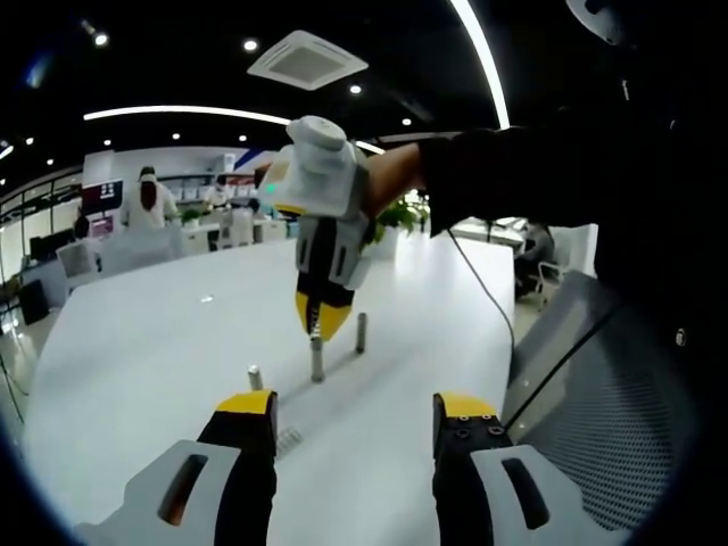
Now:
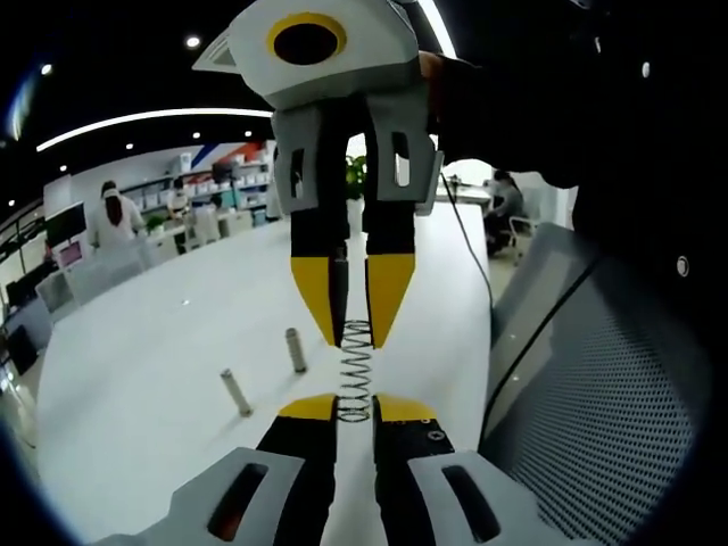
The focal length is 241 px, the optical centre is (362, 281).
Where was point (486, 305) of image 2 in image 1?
[507, 346]
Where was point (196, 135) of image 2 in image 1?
[242, 138]
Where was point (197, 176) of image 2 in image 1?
[238, 178]
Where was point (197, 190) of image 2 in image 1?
[237, 192]
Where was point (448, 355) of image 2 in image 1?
[464, 388]
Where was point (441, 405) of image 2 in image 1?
hidden
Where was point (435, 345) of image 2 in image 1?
[452, 376]
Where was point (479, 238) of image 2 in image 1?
[507, 280]
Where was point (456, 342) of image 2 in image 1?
[473, 377]
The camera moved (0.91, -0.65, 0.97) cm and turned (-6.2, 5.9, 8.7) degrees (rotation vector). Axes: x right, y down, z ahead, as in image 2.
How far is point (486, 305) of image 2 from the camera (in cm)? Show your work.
Match in image 1: (507, 346)
Lens distortion: too large to triangulate
Estimated depth ≈ 37.0 cm
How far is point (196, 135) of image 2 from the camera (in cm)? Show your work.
Match in image 1: (242, 138)
Lens distortion: too large to triangulate
Estimated depth ≈ 330.9 cm
